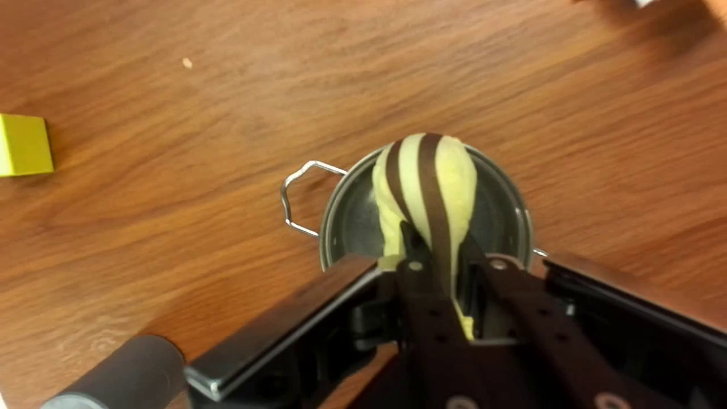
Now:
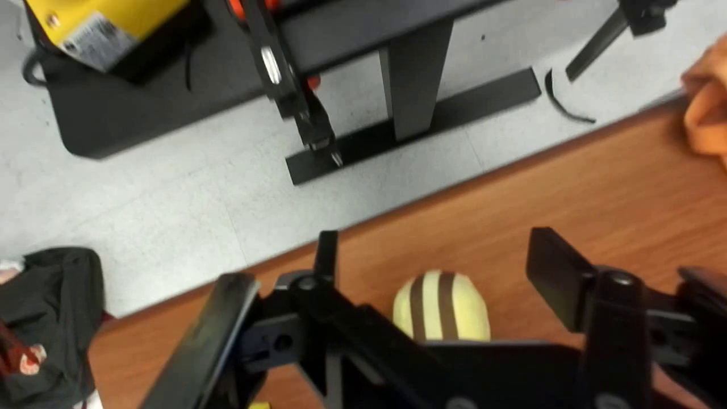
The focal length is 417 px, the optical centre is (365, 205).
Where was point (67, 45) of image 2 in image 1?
out of view
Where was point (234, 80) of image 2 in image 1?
out of view
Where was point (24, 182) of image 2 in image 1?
out of view
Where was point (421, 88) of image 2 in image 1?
out of view
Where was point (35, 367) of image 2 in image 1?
out of view
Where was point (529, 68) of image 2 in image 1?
out of view
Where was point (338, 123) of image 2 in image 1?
out of view
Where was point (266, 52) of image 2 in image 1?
out of view
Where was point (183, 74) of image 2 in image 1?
out of view
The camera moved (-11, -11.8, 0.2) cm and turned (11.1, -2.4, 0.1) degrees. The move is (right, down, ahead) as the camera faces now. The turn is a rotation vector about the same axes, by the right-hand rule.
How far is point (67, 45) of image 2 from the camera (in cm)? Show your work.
Match in image 1: out of view, so can't triangulate
Depth ≈ 24.0 cm
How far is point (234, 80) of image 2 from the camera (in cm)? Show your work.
Match in image 1: out of view, so can't triangulate
Depth ≈ 28.3 cm
